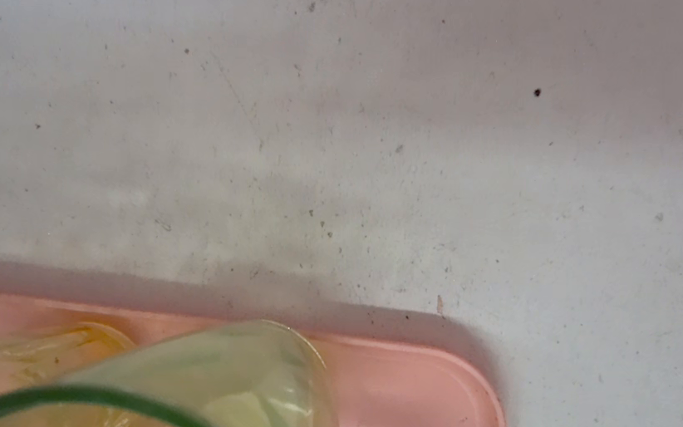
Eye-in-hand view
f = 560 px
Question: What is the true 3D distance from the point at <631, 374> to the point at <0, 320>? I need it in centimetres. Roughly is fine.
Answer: ~27 centimetres

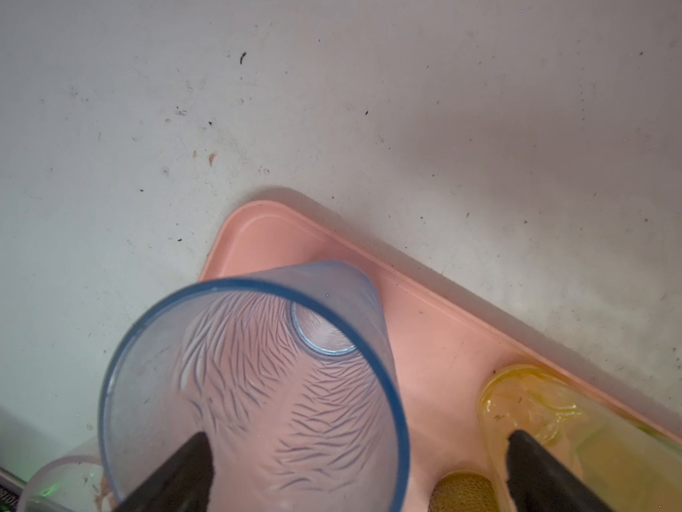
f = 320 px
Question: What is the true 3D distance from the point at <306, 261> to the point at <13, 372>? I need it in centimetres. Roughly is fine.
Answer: ~26 centimetres

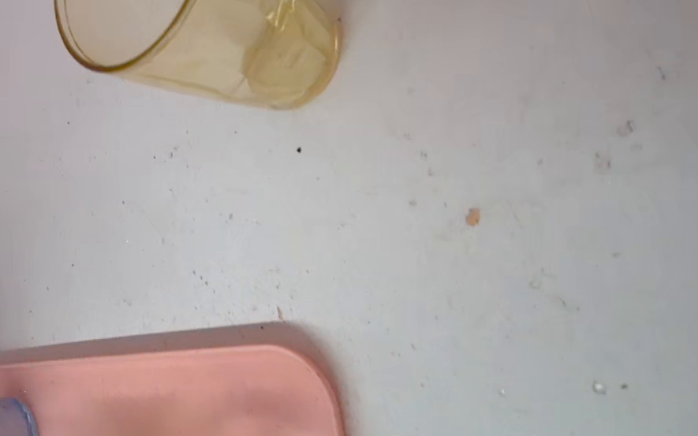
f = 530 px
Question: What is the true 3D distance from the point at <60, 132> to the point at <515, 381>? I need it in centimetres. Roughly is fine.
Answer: ~35 centimetres

